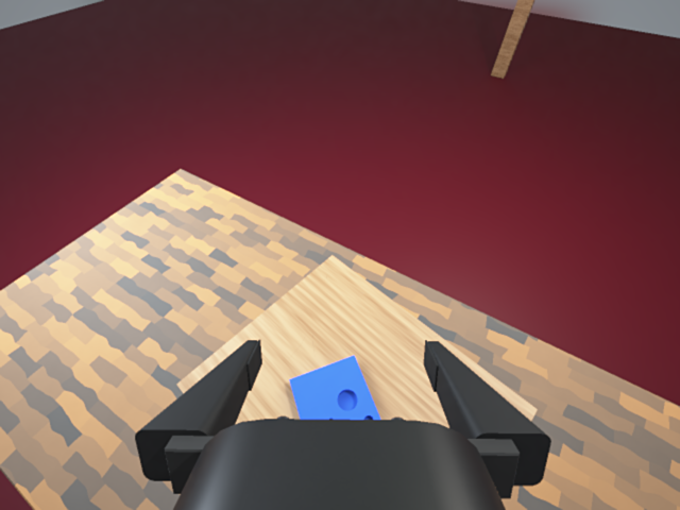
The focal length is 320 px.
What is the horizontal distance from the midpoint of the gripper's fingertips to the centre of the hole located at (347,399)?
48 mm

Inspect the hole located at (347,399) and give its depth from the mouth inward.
9 mm

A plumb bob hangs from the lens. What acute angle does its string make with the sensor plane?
52°

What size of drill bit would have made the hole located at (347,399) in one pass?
27 mm

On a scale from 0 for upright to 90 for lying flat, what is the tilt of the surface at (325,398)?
90°

